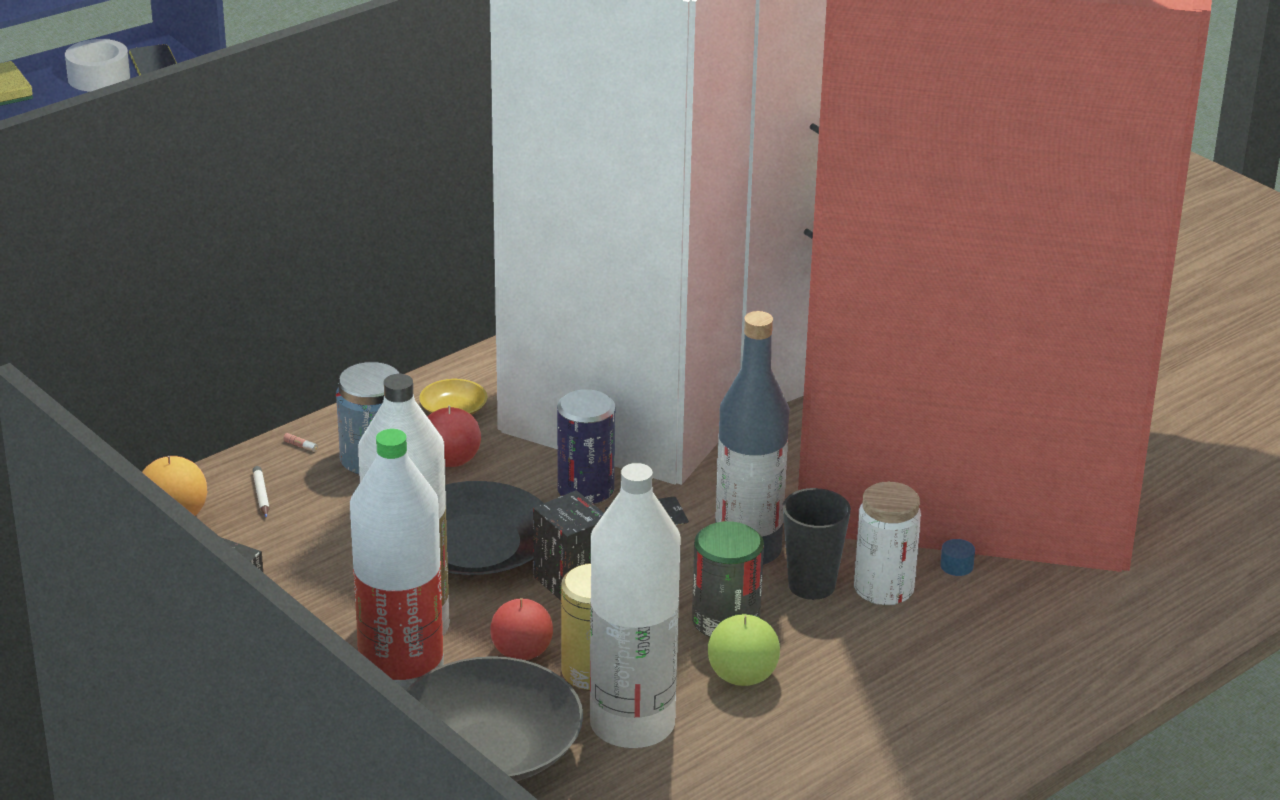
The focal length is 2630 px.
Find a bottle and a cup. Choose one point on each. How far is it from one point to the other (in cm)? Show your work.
Bottle: pixel (634, 616), depth ≈ 258.5 cm
Cup: pixel (814, 540), depth ≈ 283.4 cm
Gap across the image ≈ 20.3 cm
Depth gap = 283.4 − 258.5 = 24.9 cm
Straight-line distance = √(gap across the image² + depth gap²) = √(20.3² + 24.9²) = 32.1 cm
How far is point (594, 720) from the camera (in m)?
2.689
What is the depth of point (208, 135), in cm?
321.3
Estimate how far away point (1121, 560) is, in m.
2.932
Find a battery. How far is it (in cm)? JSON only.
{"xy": [300, 442], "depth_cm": 311.5}
